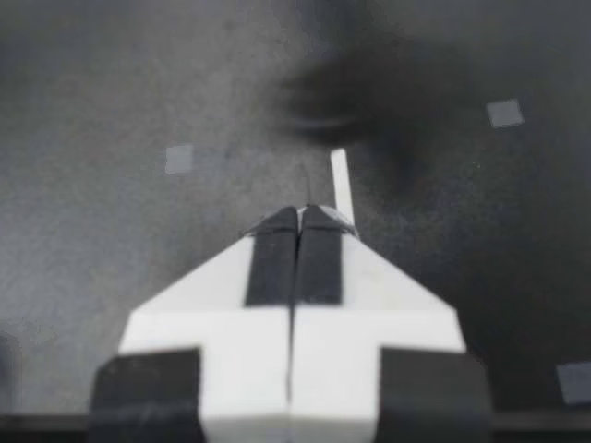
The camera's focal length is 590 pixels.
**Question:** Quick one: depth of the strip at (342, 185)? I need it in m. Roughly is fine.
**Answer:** About 0.38 m from the camera.

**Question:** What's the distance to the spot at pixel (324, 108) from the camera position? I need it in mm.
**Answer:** It's 409 mm away.

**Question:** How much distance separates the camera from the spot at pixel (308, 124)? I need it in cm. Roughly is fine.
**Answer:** Around 40 cm.

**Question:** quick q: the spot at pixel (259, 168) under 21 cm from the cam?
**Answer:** No

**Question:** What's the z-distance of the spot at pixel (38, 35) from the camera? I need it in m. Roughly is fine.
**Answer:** Roughly 0.49 m.

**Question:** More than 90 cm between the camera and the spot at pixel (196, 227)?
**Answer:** No

